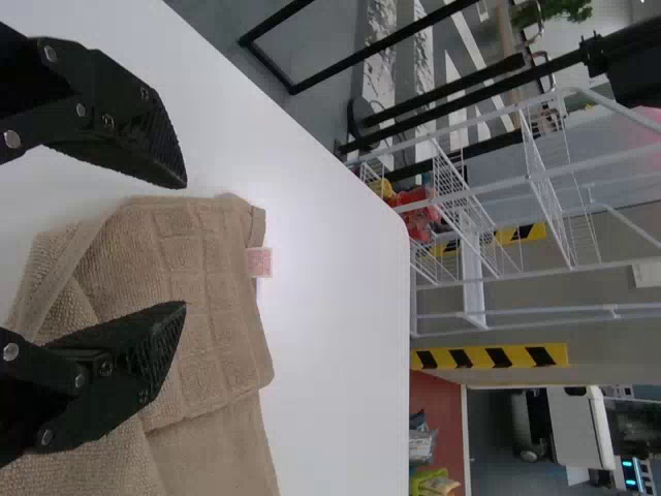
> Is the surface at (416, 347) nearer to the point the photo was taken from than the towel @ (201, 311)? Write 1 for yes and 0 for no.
0
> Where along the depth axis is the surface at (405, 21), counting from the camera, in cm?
Depth: 335.6cm.
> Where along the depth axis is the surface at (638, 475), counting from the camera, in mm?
Around 6452mm.
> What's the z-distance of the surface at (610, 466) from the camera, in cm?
The surface at (610, 466) sits about 331.5cm away.
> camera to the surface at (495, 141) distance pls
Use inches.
73.6in, roughly.
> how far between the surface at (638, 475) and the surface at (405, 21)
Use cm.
Somewhere around 770.2cm.
